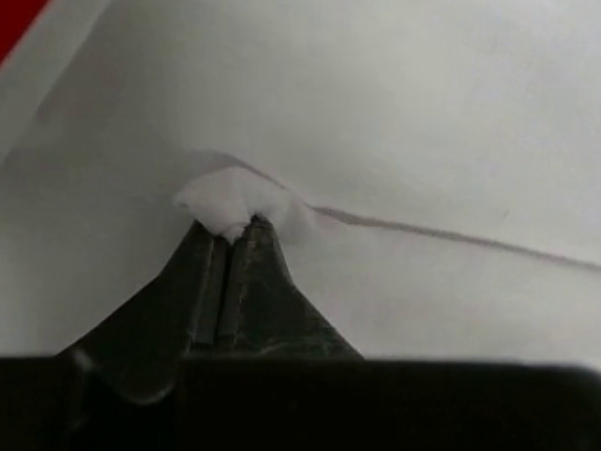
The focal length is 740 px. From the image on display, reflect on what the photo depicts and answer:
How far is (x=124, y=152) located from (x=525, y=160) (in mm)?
80

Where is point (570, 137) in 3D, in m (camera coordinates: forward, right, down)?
(0.149, 0.054, -0.018)

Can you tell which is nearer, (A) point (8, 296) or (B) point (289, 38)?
(B) point (289, 38)

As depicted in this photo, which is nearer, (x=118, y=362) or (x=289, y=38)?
(x=118, y=362)

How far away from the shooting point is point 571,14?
0.445ft

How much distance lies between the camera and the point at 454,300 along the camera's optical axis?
6.56 inches

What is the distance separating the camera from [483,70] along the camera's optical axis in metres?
0.139

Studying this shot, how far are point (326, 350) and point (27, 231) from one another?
3.39 inches

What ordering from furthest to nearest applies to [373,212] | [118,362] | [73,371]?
1. [373,212]
2. [118,362]
3. [73,371]

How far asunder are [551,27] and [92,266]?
0.102m

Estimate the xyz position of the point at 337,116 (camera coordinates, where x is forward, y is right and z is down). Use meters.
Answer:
(0.141, 0.007, -0.021)

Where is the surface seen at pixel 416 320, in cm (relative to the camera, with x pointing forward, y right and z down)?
(16.9, 2.6, 2.1)

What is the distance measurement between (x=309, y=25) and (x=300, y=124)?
0.064ft

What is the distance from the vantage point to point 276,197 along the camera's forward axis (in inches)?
5.82

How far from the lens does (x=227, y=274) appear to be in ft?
0.367

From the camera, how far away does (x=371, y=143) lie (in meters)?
0.145

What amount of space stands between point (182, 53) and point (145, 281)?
0.051 meters

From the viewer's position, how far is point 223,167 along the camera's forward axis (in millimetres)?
144

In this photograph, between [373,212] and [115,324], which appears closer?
[115,324]

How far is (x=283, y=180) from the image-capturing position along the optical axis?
0.147 metres

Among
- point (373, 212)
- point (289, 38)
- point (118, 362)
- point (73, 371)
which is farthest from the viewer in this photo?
point (373, 212)

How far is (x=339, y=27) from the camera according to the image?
132mm
